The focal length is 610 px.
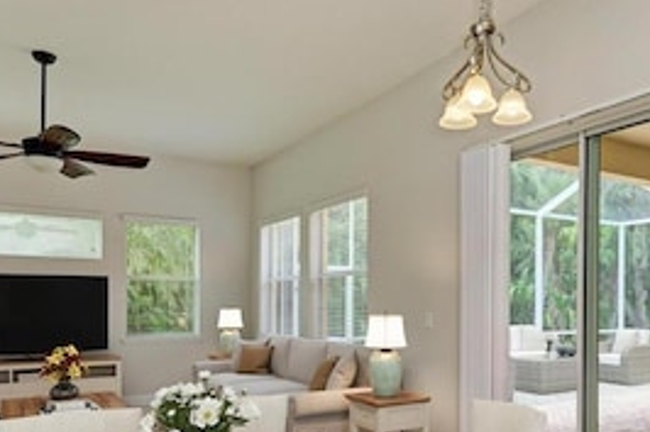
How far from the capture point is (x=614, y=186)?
3.82 m

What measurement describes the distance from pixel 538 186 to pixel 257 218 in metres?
4.90

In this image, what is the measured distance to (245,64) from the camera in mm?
5238

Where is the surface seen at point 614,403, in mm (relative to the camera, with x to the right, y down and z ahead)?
(1959, 1269, 3750)

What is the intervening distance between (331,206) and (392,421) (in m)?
2.92

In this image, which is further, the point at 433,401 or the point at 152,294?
the point at 152,294

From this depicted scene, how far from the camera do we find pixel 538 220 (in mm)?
4590

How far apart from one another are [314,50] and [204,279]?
4.57 metres

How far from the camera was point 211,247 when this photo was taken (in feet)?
28.4

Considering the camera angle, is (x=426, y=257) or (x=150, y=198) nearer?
(x=426, y=257)

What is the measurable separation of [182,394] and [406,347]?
11.1 ft

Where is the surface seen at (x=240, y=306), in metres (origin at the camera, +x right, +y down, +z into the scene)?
(-1.13, 1.34, 8.72)

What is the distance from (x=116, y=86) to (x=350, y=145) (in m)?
2.16

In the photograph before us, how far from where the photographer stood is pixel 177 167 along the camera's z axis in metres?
8.59

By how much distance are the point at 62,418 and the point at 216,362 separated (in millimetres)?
5288

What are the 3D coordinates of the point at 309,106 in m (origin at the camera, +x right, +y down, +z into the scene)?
(-0.10, -1.01, 6.17)

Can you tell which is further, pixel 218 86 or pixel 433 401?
pixel 218 86

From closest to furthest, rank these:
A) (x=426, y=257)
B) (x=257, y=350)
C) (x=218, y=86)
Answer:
1. (x=426, y=257)
2. (x=218, y=86)
3. (x=257, y=350)

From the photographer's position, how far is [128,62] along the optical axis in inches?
208

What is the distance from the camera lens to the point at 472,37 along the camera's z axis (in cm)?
240

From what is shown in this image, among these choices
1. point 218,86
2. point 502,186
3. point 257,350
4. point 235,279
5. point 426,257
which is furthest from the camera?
point 235,279

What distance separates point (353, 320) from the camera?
20.9ft

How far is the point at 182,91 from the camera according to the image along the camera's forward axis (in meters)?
5.95
